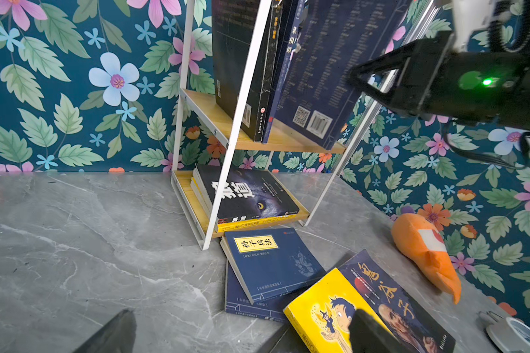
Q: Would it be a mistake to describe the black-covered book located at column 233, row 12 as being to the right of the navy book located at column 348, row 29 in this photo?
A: yes
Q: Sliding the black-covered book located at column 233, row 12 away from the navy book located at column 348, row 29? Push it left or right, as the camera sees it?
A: left
